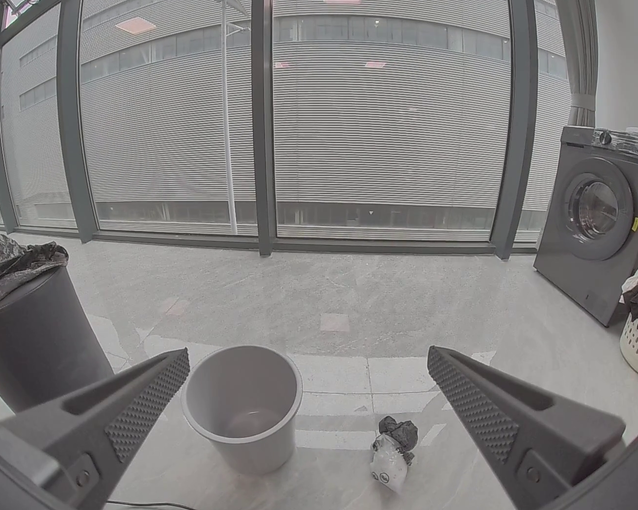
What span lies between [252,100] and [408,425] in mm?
1401

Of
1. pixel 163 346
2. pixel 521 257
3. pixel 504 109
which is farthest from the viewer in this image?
pixel 521 257

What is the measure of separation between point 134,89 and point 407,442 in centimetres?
205.0

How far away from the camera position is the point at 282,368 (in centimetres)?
52.9

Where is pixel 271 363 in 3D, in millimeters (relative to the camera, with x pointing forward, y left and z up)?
(543, 103, -242)

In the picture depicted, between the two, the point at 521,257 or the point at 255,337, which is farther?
the point at 521,257

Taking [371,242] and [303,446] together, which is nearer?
[303,446]

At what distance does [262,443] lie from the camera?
0.374 m

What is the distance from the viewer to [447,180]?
4.511 ft

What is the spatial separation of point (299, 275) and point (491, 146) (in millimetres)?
1356

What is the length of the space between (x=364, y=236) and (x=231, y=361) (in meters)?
1.164

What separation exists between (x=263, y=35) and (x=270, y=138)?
53.8 centimetres

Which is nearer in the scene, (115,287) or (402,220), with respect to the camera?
(115,287)

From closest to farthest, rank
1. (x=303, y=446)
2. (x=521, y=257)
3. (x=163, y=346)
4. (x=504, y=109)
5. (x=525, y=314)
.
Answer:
(x=303, y=446), (x=163, y=346), (x=525, y=314), (x=504, y=109), (x=521, y=257)

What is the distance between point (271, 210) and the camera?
1.399 meters

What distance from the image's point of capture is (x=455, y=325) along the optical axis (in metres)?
0.940

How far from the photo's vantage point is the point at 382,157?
1.324 metres

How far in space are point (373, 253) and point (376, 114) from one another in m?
0.793

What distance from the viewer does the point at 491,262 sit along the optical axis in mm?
1400

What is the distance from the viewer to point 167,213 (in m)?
1.517

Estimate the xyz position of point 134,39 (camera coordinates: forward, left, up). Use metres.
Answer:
(0.981, 1.131, 1.297)

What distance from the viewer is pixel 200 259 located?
1400 mm

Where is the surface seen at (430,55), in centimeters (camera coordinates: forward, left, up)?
(105.4, -61.7, 104.2)
